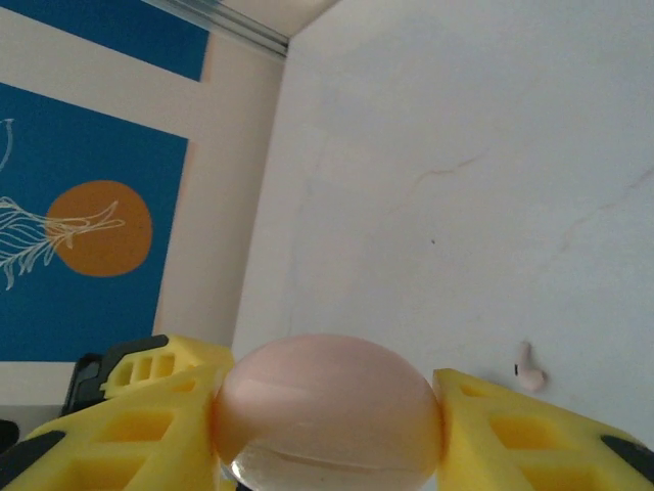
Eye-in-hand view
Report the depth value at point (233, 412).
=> 75 mm.
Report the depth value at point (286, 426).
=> 72 mm.
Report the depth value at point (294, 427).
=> 72 mm.
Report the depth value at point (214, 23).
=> 732 mm.
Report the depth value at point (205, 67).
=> 740 mm.
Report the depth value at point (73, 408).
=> 192 mm.
